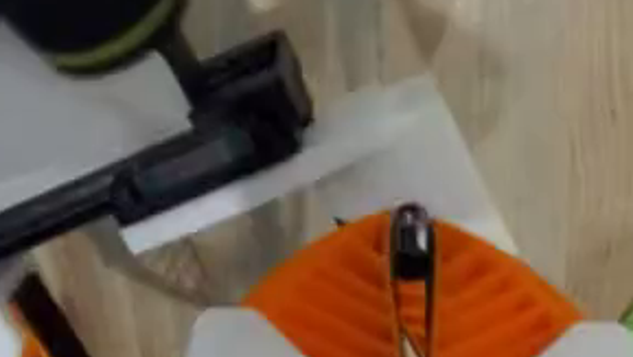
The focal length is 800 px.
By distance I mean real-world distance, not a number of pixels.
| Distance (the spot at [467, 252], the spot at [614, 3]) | 9.5 in |
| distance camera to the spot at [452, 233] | 7.2 in |
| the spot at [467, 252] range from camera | 7.0 in |
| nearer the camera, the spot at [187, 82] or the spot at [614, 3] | the spot at [187, 82] |
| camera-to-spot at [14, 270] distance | 9.6 in |
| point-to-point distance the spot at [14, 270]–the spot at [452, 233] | 5.3 in |
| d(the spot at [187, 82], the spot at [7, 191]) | 1.9 in |
